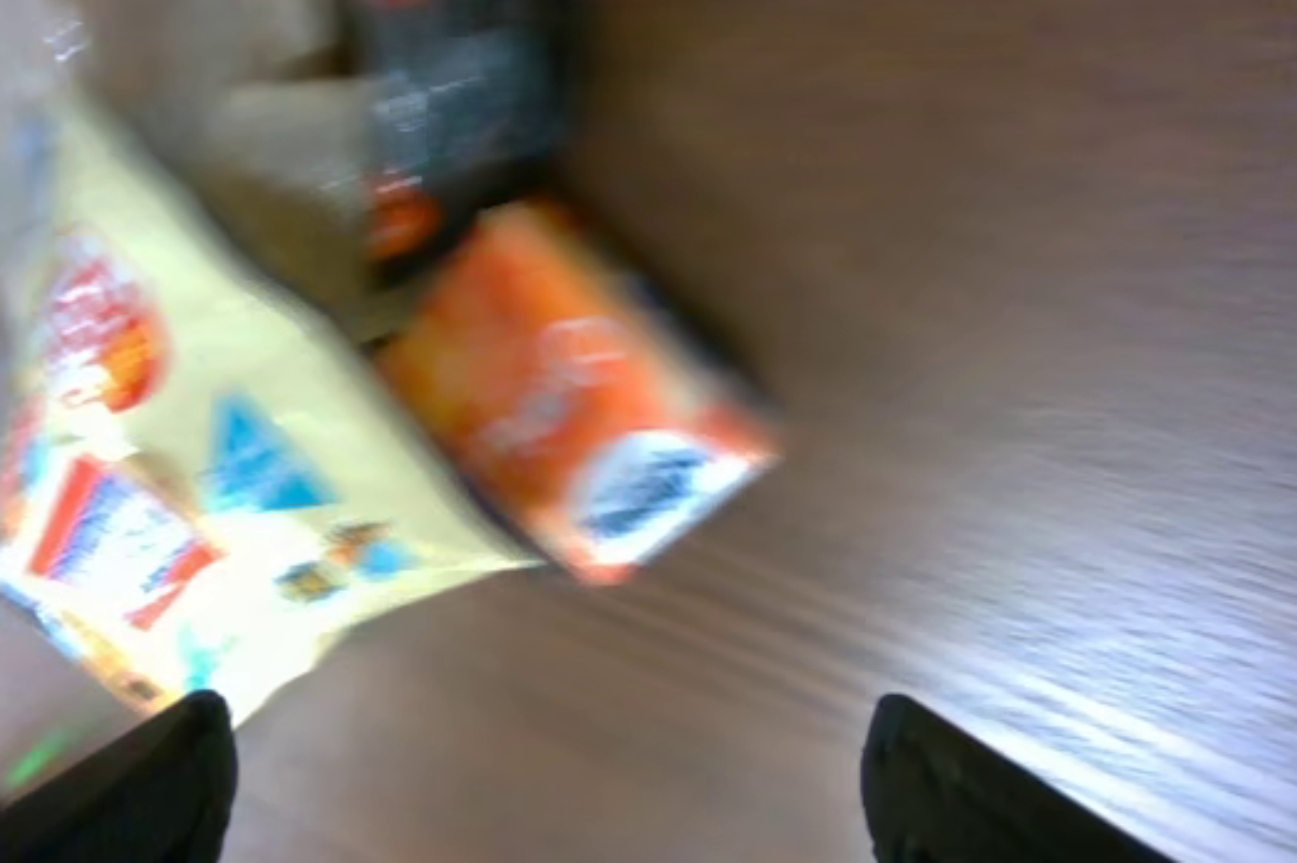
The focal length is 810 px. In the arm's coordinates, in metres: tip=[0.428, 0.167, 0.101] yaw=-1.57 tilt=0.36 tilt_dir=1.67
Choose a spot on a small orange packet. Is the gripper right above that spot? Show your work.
Small orange packet: at (588, 422)
Going straight down, the gripper lands at: (684, 445)
Offset right in the picture ≈ -0.020 m
Offset up in the picture ≈ 0.002 m
Picture right, in the arm's axes = (cos(yaw), sin(yaw)) = (cos(-1.57), sin(-1.57)) = (0.001, -1.000)
Picture up, in the arm's axes = (-sin(yaw), cos(yaw)) = (1.000, 0.001)
Move = offset right * picture right + offset up * picture up = -0.020 * (0.001, -1.000) + 0.002 * (1.000, 0.001) = (0.002, 0.020) m
New position = tip + move = (0.428, 0.167) + (0.002, 0.020) = (0.430, 0.187) m
Distance to move = sqrt(0.002^2 + 0.020^2) = 0.02010 m
Lined up (within 0.02 m)? 0.02010 >= 0.02, so no
